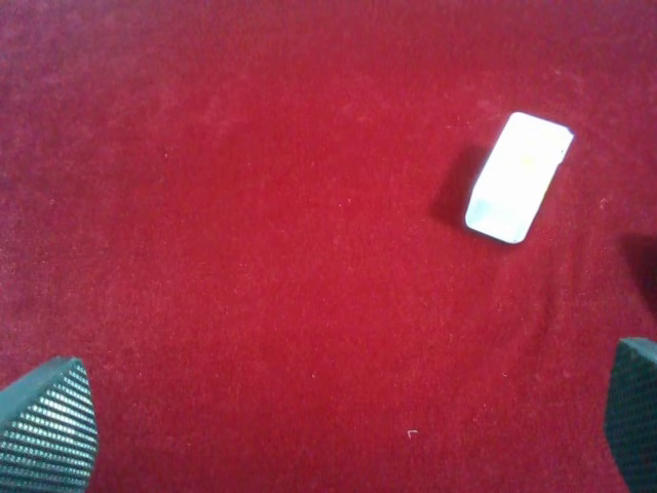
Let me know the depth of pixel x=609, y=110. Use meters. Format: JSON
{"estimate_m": 0.495}
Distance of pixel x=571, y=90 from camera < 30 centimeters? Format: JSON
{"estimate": false}
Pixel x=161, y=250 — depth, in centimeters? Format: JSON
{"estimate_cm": 42.4}
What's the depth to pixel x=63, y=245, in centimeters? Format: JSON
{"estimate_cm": 42.7}
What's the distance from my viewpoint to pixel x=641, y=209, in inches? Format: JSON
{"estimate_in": 17.4}
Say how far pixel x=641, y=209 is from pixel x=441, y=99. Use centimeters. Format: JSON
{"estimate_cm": 16.9}
